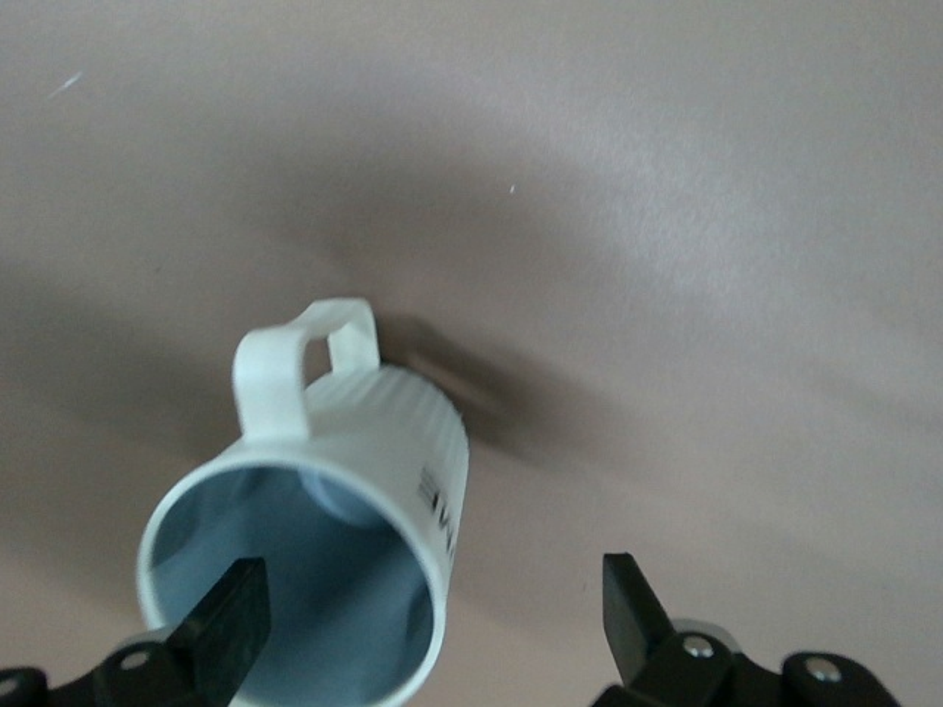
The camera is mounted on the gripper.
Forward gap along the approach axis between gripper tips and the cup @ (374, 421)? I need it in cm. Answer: around 1.2 centimeters
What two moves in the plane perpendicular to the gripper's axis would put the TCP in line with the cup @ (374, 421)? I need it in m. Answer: 0.019 meters left, 0.039 meters up
